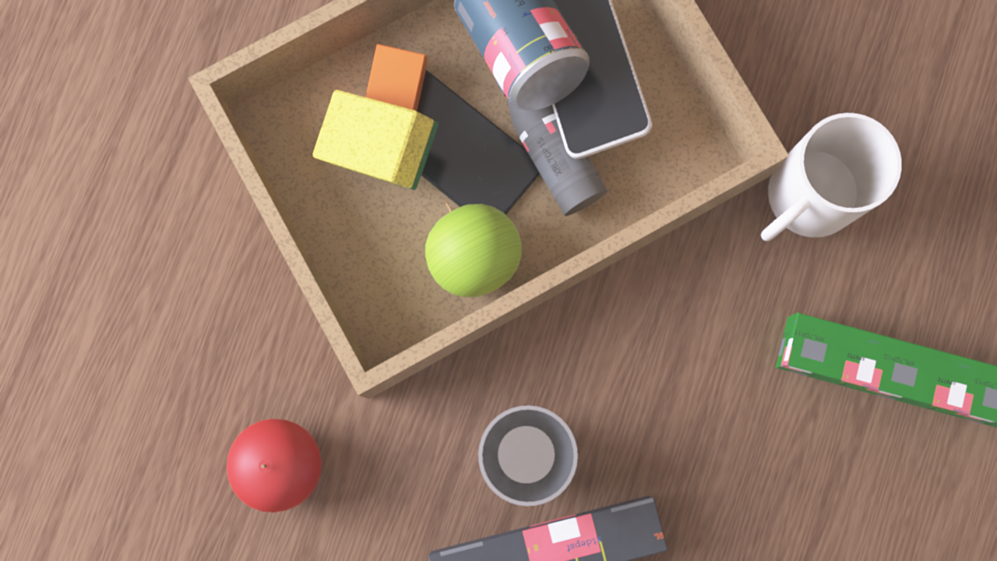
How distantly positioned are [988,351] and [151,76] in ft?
2.541

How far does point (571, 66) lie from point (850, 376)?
13.54 inches

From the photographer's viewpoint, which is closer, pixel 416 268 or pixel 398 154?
pixel 398 154

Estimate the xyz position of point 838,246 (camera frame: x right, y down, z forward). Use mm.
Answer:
(297, -30, 1003)

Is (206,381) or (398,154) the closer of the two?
(398,154)

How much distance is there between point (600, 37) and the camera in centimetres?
97.6

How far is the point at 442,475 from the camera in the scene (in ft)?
3.209

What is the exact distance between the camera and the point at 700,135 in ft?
3.331

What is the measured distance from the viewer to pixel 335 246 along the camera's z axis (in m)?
1.004

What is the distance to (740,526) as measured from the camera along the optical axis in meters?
0.970

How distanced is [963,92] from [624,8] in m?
0.310

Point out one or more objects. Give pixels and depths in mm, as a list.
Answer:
- bottle [554,160]: 970 mm
- mug [837,173]: 1008 mm

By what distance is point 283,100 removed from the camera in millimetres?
1023

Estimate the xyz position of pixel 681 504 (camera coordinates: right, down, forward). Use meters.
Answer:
(0.155, 0.190, 0.973)

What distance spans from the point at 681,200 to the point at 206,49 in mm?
447

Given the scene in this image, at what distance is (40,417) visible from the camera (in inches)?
38.90

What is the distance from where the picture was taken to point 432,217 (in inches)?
39.64
